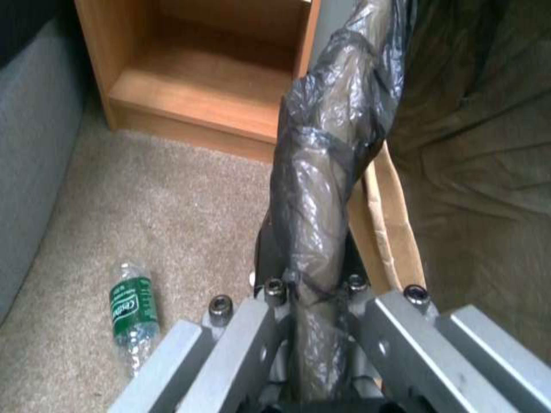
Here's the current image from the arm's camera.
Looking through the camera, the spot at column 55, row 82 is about 52.8 centimetres away.
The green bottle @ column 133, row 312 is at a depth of 41.3 centimetres.
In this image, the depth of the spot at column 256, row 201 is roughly 61.8 centimetres.
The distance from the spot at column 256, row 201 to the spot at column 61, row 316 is 37.4 centimetres.
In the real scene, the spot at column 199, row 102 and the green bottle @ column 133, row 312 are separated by 36.7 centimetres, point to point.
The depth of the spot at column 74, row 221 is 52.7 centimetres.
